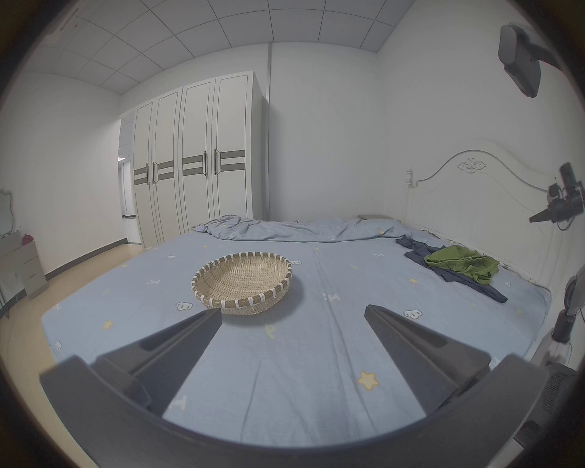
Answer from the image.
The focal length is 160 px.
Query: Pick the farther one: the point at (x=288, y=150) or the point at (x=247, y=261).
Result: point at (x=288, y=150)
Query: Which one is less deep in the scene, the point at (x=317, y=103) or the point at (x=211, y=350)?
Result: point at (x=211, y=350)
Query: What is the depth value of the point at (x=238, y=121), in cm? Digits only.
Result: 120
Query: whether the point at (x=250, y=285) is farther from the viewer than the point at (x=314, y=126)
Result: nope
